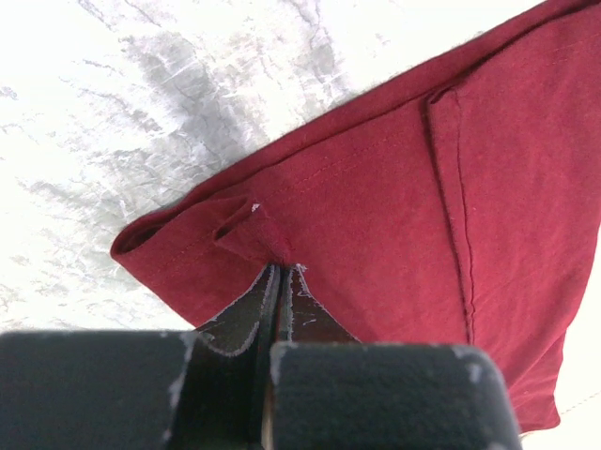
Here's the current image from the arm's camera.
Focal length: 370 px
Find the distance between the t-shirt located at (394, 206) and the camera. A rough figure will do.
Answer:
I'd estimate 194 mm.
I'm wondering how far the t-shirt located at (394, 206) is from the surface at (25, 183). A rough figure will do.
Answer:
Just about 161 mm.
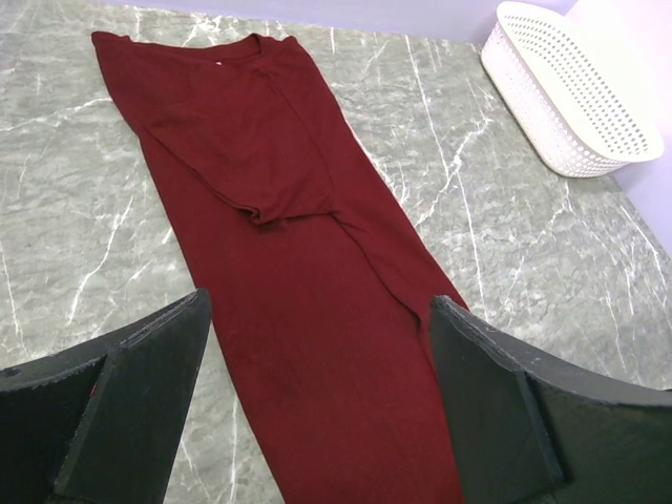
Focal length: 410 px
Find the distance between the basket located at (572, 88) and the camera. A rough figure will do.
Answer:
I'd estimate 811 mm.
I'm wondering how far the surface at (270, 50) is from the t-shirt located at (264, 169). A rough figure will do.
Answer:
Just about 200 mm.
